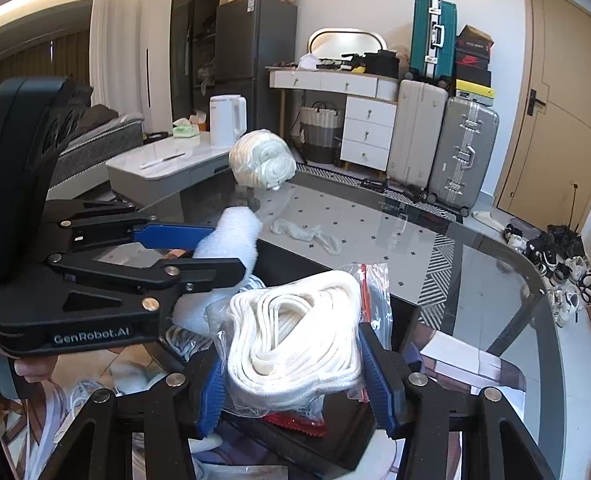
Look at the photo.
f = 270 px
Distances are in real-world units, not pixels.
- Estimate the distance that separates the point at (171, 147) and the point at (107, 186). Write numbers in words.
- Seventy-eight centimetres.
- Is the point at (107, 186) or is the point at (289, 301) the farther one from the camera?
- The point at (107, 186).
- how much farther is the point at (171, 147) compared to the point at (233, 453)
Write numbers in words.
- Ninety-eight centimetres.
